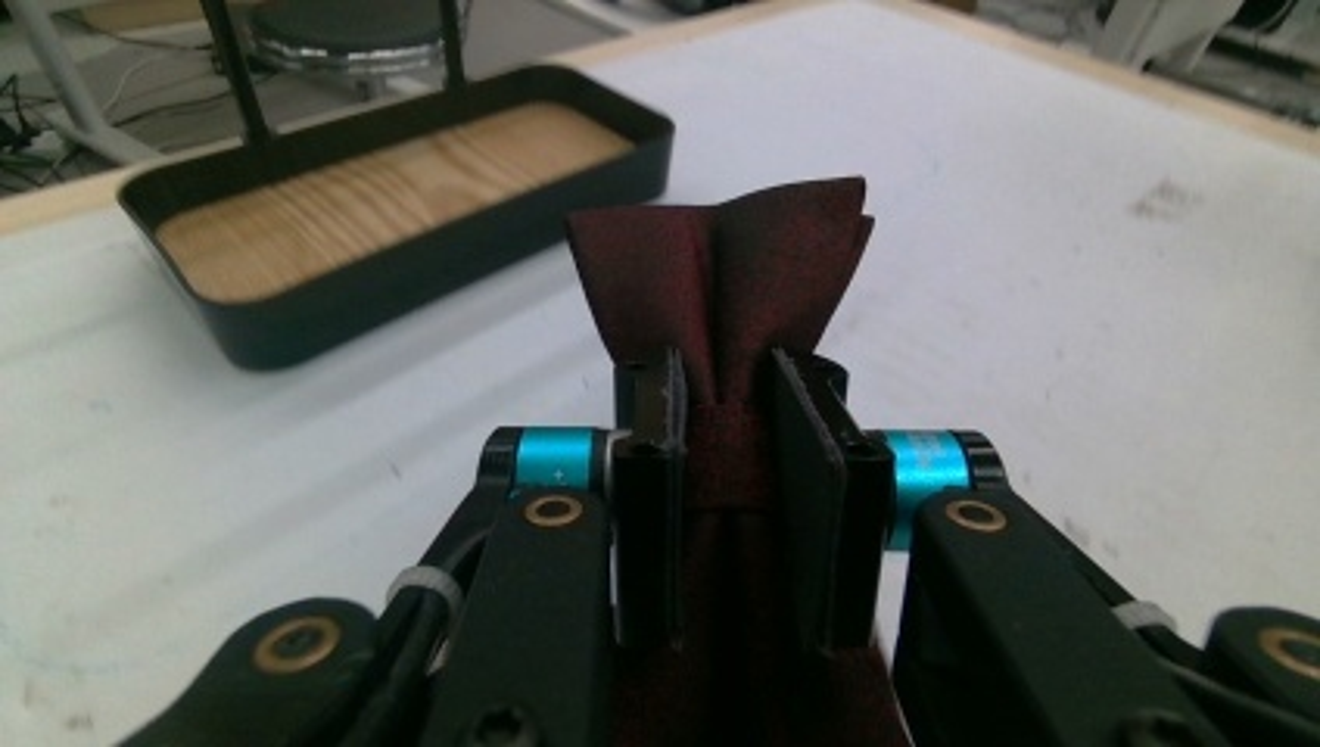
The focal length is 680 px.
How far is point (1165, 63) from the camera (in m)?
2.147
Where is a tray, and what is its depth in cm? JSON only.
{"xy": [387, 287], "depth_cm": 23.2}
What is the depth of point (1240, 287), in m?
0.299
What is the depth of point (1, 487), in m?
0.185
